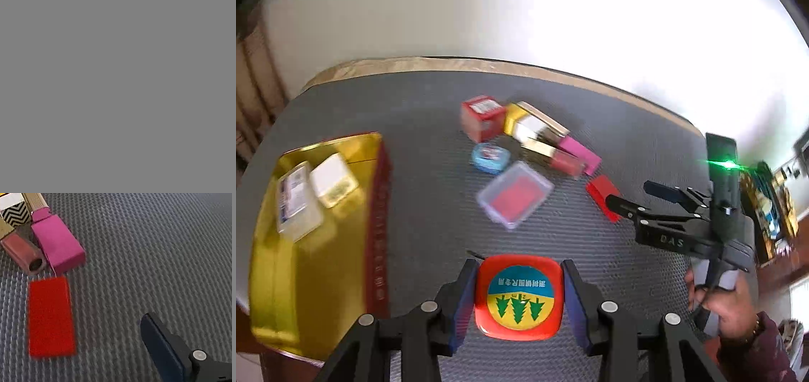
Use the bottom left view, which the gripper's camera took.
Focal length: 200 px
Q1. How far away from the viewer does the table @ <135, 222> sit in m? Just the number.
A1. 0.209

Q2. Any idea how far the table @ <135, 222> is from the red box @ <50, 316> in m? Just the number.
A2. 0.134

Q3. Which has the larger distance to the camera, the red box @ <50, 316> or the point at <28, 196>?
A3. point at <28, 196>

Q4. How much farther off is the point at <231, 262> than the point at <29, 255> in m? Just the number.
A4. 0.027

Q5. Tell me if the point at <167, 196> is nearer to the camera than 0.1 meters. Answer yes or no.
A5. No.

